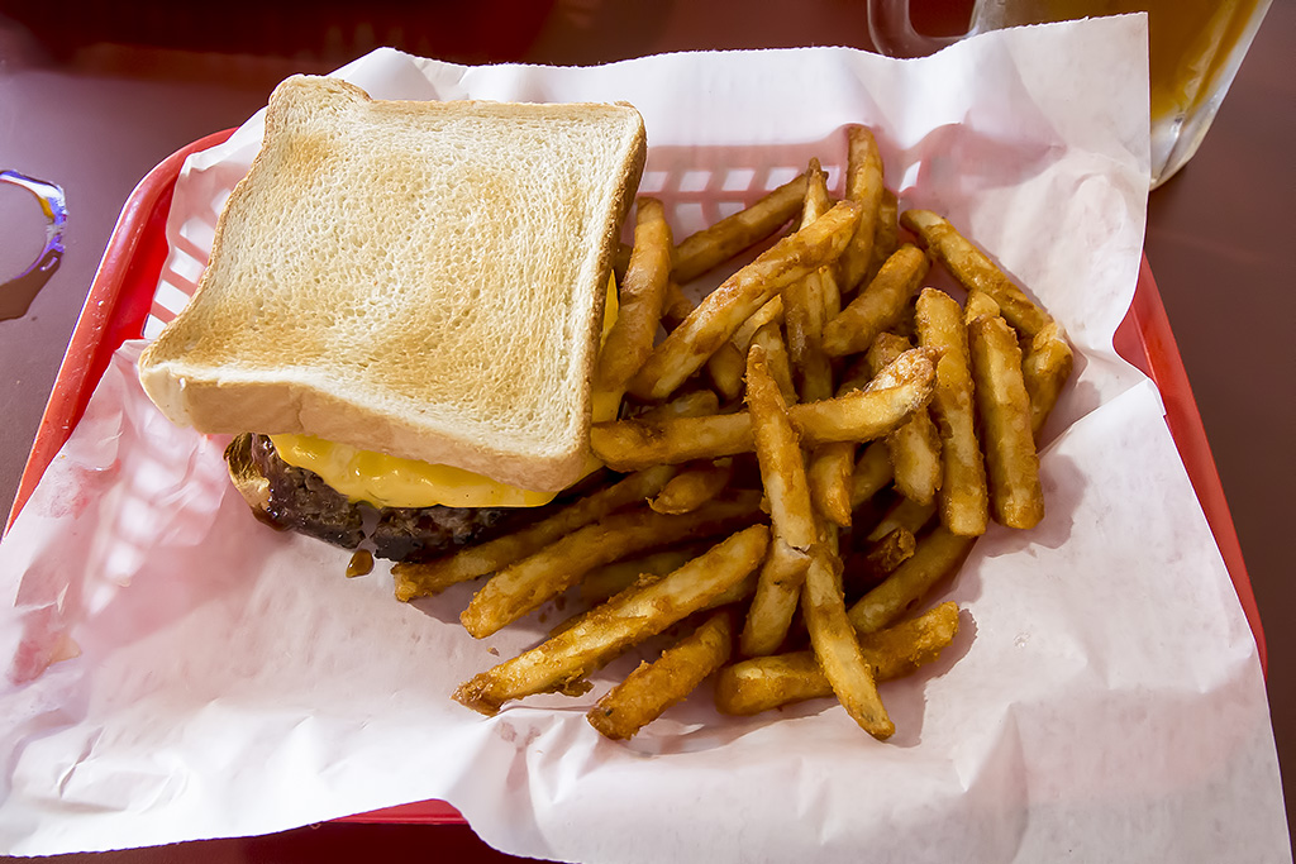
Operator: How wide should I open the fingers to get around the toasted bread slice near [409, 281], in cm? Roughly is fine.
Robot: It measures about 13 cm.
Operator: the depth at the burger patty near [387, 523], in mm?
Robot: It's 264 mm away.
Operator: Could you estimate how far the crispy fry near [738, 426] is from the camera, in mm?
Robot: The crispy fry near [738, 426] sits about 247 mm away.
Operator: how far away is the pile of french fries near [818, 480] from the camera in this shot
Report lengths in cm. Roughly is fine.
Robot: 24 cm or so.
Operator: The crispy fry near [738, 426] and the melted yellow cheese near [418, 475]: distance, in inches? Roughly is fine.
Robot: I get 3 in.
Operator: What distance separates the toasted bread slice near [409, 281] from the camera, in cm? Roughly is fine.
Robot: Depth: 27 cm.
